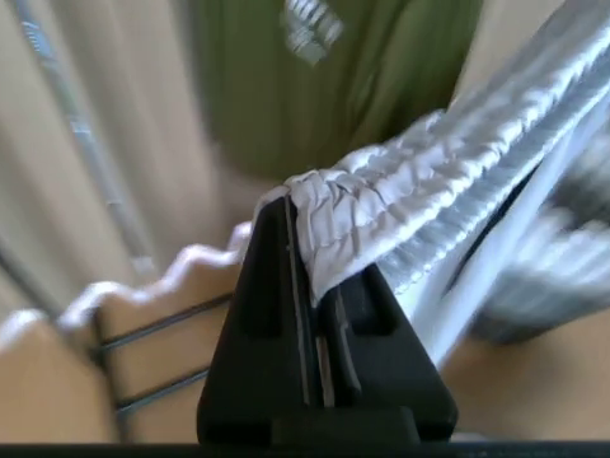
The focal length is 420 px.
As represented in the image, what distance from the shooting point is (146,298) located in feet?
3.60

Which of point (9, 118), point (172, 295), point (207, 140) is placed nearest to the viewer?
point (9, 118)

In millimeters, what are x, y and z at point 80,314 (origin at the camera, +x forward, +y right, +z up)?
(1050, -587, -225)

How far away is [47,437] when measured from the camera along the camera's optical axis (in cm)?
87.7

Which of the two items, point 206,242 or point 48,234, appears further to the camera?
point 206,242

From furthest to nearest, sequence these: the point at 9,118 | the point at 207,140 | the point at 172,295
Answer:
1. the point at 172,295
2. the point at 207,140
3. the point at 9,118

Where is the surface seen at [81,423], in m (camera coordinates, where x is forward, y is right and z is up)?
(0.894, -0.498, -0.434)

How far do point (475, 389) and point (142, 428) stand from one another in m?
0.76

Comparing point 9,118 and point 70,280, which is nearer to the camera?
point 9,118

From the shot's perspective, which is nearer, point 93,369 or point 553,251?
point 553,251

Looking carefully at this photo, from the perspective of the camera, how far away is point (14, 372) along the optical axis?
37.53 inches

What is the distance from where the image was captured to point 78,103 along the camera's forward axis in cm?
65.1

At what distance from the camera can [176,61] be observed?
0.72 metres

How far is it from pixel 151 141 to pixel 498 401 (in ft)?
3.10

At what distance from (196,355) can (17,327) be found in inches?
18.84

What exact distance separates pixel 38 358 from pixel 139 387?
276mm

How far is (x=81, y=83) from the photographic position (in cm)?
62.8

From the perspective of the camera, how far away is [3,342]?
994 mm

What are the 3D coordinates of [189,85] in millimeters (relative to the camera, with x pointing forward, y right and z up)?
(764, -214, 266)

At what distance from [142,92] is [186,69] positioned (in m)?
0.09

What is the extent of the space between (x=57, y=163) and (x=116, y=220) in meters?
0.17

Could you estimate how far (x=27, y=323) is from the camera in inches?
40.42

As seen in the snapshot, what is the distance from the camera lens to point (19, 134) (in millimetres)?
693
